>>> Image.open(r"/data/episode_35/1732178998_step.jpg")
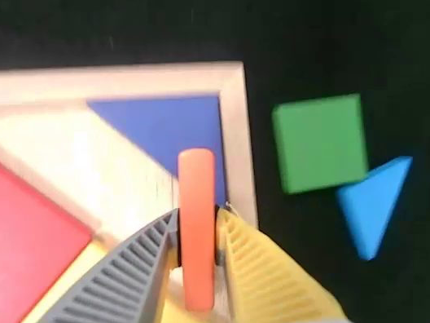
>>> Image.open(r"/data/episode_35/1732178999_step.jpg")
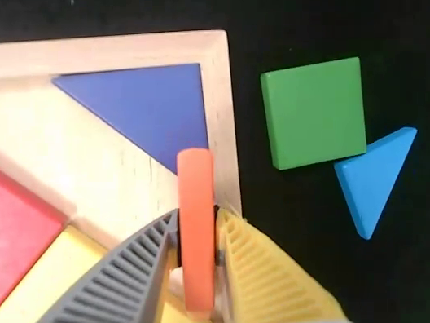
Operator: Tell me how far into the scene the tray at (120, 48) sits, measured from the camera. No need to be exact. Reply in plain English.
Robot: The depth of the tray at (120, 48) is 13 centimetres.
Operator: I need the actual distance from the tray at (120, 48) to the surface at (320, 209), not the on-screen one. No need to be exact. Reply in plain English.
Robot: The real-world distance between the tray at (120, 48) and the surface at (320, 209) is approximately 10 centimetres.
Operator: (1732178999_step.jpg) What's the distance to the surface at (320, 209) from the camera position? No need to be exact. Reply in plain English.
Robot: The distance from the camera to the surface at (320, 209) comes out to 15 centimetres.
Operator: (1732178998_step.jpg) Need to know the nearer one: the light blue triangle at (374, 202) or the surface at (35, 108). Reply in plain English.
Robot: Looking at the light blue triangle at (374, 202) and the surface at (35, 108), what sits nearer the lens is the surface at (35, 108).
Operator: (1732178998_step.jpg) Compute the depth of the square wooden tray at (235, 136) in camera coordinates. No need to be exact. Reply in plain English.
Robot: The distance from the camera to the square wooden tray at (235, 136) comes out to 15 centimetres.
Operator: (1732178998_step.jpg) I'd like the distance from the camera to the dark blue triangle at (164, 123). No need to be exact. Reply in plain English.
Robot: The depth at the dark blue triangle at (164, 123) is 14 centimetres.
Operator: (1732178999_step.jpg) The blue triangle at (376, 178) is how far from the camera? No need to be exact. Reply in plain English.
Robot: The blue triangle at (376, 178) sits 15 centimetres from the camera.
